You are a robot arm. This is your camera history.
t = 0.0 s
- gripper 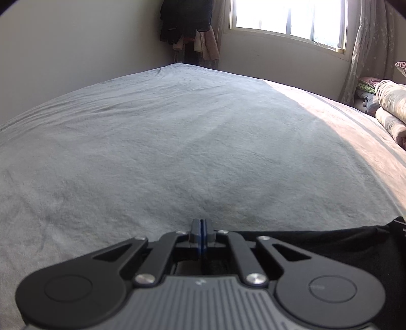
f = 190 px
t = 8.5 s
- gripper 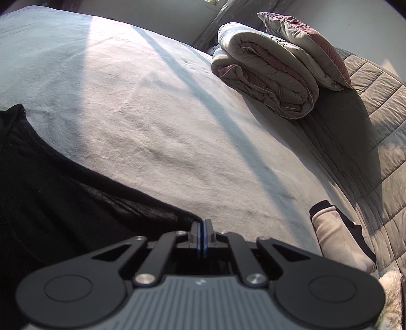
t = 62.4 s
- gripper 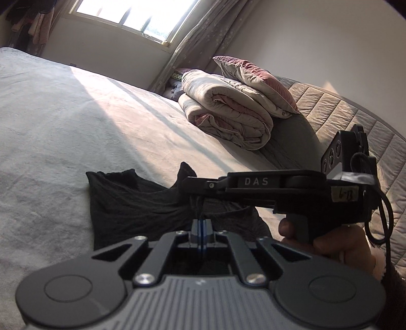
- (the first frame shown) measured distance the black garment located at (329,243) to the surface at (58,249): 24.4 centimeters
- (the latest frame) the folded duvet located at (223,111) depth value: 91.3 centimeters
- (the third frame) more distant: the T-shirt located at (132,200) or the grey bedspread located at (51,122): The grey bedspread
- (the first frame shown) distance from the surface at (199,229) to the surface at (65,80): 152.0 centimeters
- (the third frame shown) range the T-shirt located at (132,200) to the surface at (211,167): 32.4 centimeters
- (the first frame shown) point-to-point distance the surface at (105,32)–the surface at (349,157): 178.3 centimeters
